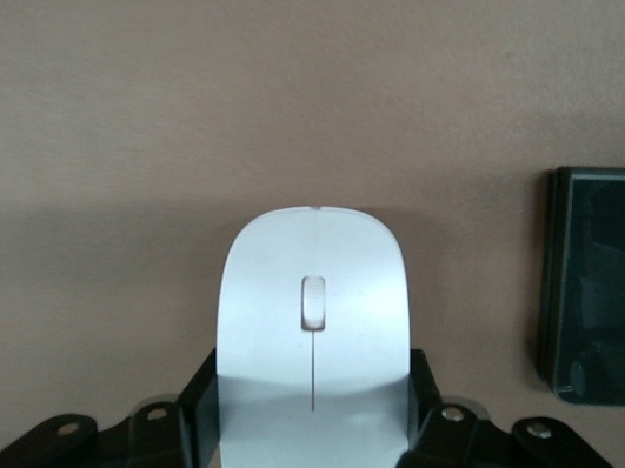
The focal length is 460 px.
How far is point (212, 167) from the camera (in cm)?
16.5
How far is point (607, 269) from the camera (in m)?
0.153
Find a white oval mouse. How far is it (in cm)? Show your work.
Location: (314, 328)
Endpoints: (217, 349), (409, 349)
Apparent size = 409 - 217 = 192 px
Physical size ≈ 5.5 cm
Distance = focal length · physical size / apparent size = 460 · 5.5 / 192 = 13.2 cm
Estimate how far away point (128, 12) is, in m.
0.160
